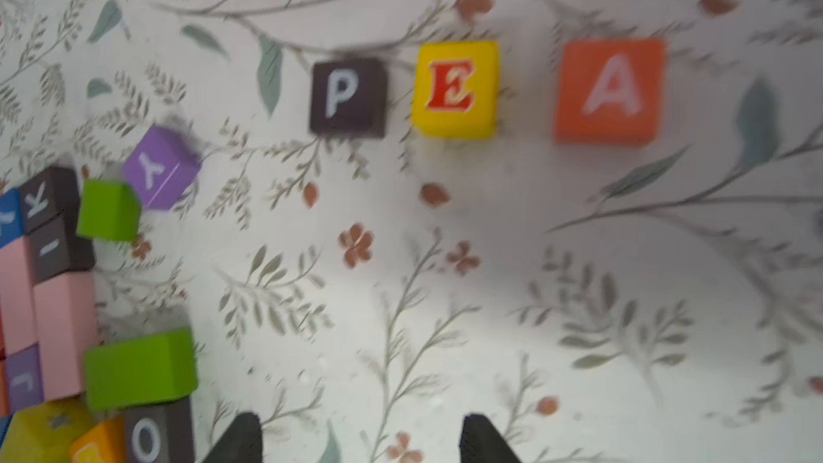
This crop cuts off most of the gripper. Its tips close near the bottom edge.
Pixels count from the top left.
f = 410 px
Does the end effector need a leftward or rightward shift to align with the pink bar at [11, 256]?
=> Left
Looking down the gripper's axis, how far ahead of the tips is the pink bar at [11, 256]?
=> 14.2 cm
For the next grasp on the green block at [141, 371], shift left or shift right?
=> Left
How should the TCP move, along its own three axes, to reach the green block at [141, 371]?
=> Left by 10.7 cm; down by 6.6 cm; forward by 8.1 cm
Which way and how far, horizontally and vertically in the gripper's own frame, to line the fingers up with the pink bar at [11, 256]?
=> Left by 21.0 cm; down by 4.5 cm
